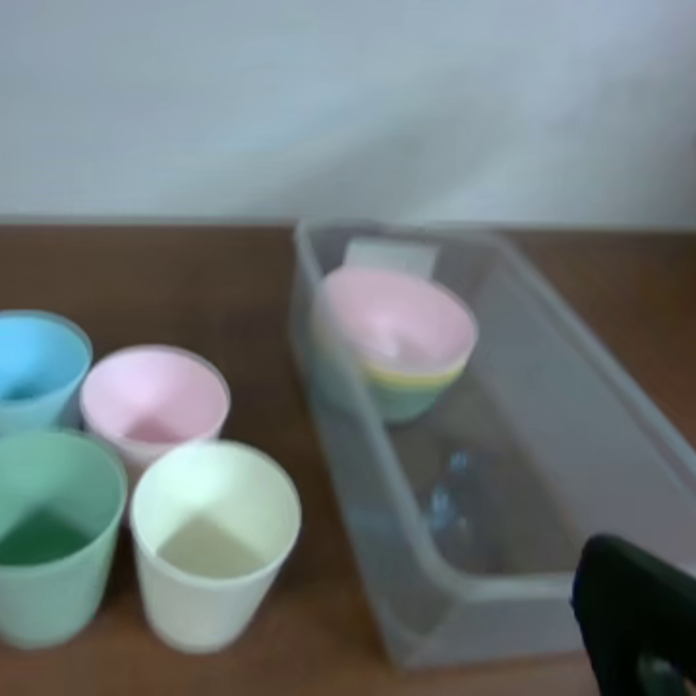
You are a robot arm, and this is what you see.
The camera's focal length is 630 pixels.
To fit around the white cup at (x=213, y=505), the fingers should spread 72 millimeters.
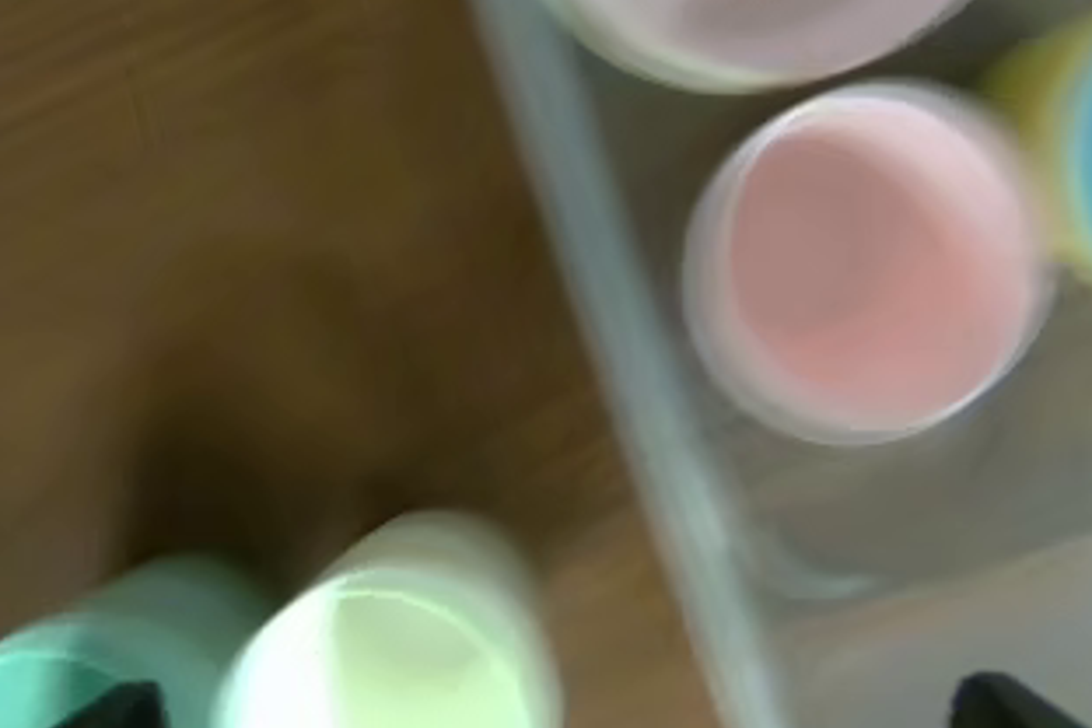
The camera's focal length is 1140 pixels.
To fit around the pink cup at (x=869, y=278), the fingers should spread 80 millimeters.
